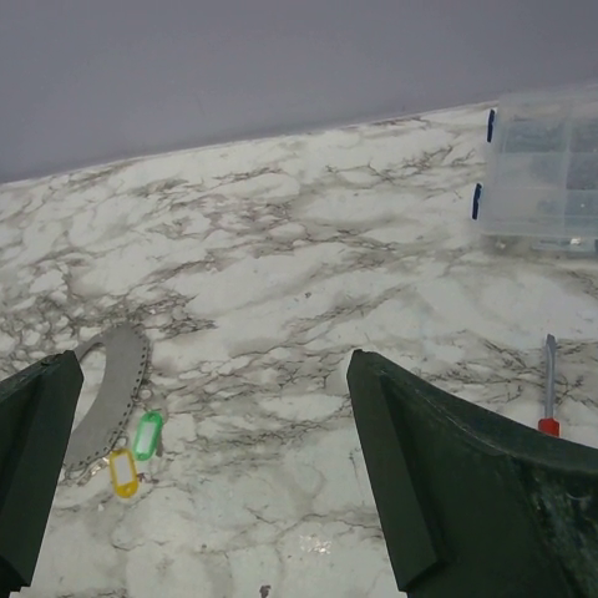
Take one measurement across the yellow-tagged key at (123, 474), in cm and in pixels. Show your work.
Physical size ~ 4.7 cm
Opposite edges: (118, 448), (128, 496)
Size in pixels = sqrt((128 - 118)**2 + (496 - 448)**2) = 49 px
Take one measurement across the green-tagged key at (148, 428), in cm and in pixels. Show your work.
Physical size ~ 4.8 cm
Opposite edges: (141, 459), (153, 411)
Size in pixels = sqrt((153 - 141)**2 + (459 - 411)**2) = 49 px
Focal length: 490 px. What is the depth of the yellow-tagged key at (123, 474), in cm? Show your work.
Depth = focal length * physical size / size in pixels = 490 * 4.7 / 49 = 47.0 cm
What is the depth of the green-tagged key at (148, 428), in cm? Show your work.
Depth = focal length * physical size / size in pixels = 490 * 4.8 / 49 = 48.0 cm
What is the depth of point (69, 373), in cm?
14.0
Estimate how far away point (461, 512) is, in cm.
7.7
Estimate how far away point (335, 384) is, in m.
0.443
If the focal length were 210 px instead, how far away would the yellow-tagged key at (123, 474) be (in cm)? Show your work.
Depth = focal length * physical size / size in pixels = 210 * 4.7 / 49 = 20.1 cm
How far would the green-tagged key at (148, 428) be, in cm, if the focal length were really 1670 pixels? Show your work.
Depth = focal length * physical size / size in pixels = 1670 * 4.8 / 49 = 163.6 cm
